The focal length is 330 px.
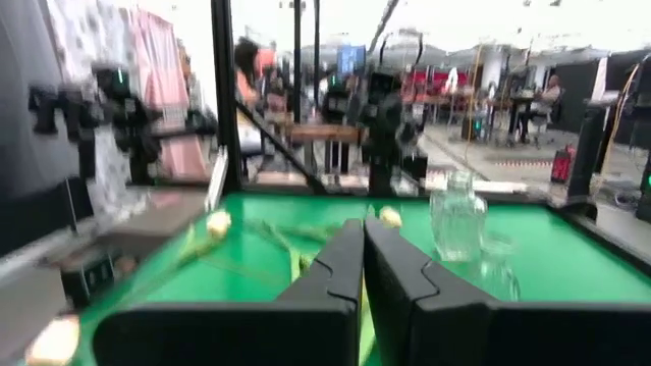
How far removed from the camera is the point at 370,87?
25.66 inches

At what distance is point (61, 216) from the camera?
2.242 metres

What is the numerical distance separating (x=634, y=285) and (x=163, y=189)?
91.4cm

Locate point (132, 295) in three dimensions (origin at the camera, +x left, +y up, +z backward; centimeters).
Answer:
(23.6, -13.7, -40.2)

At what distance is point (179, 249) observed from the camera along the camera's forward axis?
0.529 m

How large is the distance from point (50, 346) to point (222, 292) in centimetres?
16.8

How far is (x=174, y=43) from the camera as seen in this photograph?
317.1 cm

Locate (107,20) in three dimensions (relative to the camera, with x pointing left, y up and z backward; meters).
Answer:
(1.617, 1.201, -2.419)

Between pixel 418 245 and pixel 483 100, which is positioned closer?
pixel 418 245

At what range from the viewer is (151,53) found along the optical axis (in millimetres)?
2822

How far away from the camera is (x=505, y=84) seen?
199.29 inches

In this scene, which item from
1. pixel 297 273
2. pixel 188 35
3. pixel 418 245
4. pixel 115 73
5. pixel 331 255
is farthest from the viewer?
pixel 188 35

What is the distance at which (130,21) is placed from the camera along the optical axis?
2.606m

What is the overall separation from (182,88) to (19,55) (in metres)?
1.463

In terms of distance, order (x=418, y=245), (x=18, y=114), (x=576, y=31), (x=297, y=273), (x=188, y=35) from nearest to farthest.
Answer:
(x=297, y=273), (x=418, y=245), (x=18, y=114), (x=188, y=35), (x=576, y=31)

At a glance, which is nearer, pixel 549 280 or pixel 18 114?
pixel 549 280

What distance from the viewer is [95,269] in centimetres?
39.3

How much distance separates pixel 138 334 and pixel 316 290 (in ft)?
0.109

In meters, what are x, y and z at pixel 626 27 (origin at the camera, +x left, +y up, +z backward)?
(-3.976, 2.060, -4.342)

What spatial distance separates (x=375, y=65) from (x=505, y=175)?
3.888 meters

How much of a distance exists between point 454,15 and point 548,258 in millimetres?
5800

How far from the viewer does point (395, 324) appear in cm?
7.3

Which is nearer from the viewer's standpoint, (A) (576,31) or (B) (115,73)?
(B) (115,73)
